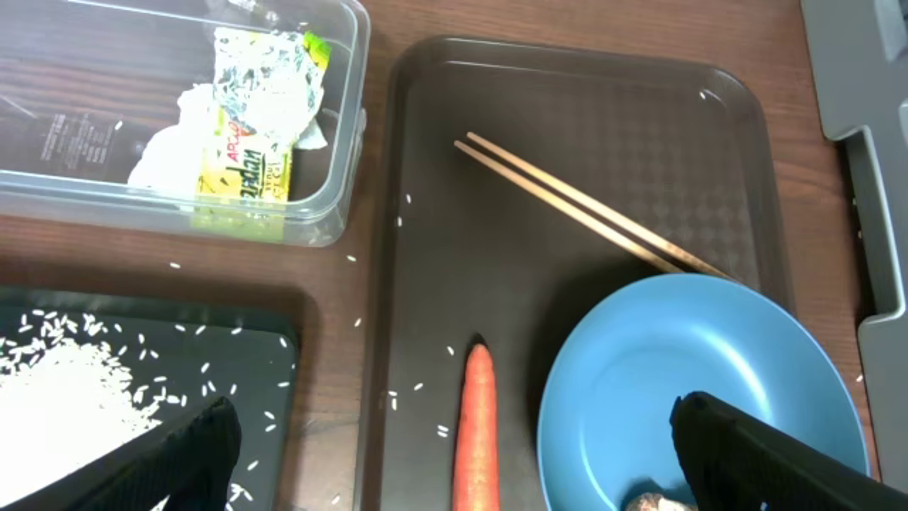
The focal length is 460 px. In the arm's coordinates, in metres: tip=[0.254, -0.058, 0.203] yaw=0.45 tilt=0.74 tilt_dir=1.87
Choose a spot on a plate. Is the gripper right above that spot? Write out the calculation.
Plate: at (685, 334)
Going straight down, the gripper lands at: (410, 396)
Error right in the picture ≈ 0.186 m
Error up in the picture ≈ 0.042 m
Picture right, in the arm's axes = (cos(yaw), sin(yaw)) = (cos(0.45), sin(0.45)) = (0.900, 0.435)
Picture up, in the arm's axes = (-sin(yaw), cos(yaw)) = (-0.435, 0.900)
Move = error right * picture right + error up * picture up = 0.186 * (0.900, 0.435) + 0.042 * (-0.435, 0.900) = (0.149, 0.119) m
New position = tip + move = (0.254, -0.058) + (0.149, 0.119) = (0.403, 0.061) m
Distance to move = sqrt(0.149^2 + 0.119^2) = 0.191 m
Lined up (within 0.02 m)? 0.191 >= 0.02, so no
